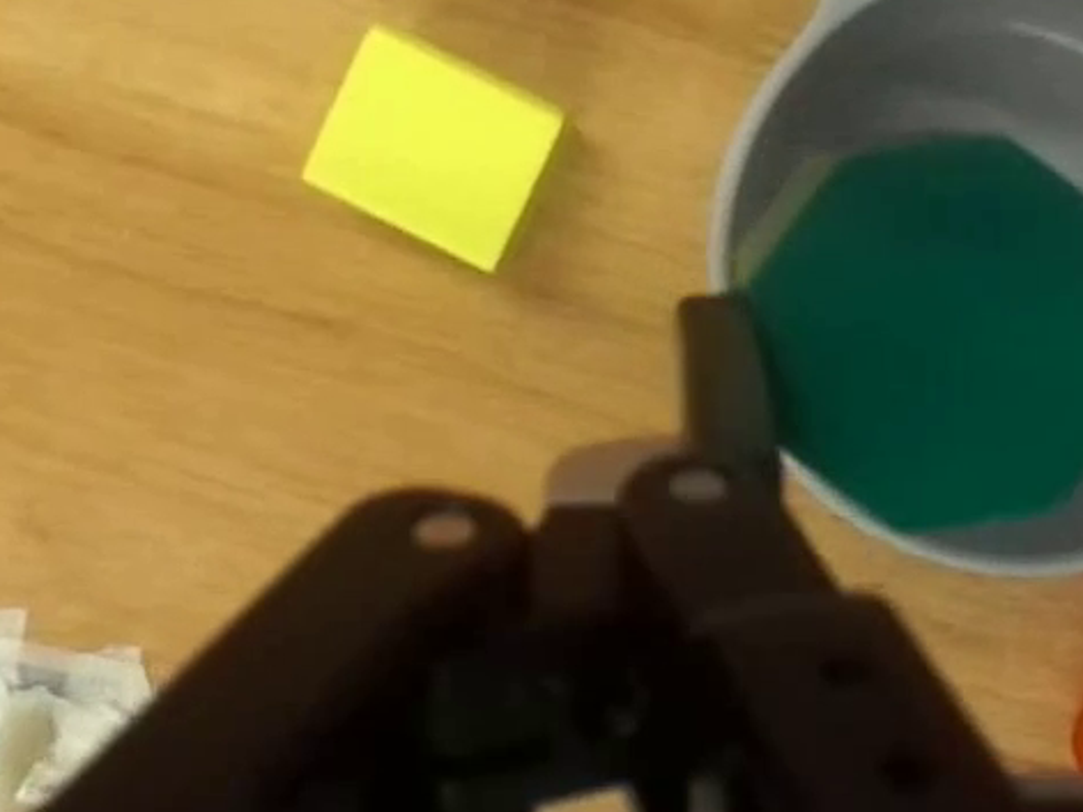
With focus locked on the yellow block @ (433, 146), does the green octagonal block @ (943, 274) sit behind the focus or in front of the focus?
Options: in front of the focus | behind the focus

in front of the focus

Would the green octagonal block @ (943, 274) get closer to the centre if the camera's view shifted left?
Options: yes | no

no

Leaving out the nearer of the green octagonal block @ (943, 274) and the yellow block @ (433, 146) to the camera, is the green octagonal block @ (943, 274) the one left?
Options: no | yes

no

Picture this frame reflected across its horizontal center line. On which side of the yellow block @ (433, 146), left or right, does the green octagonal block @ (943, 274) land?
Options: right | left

right

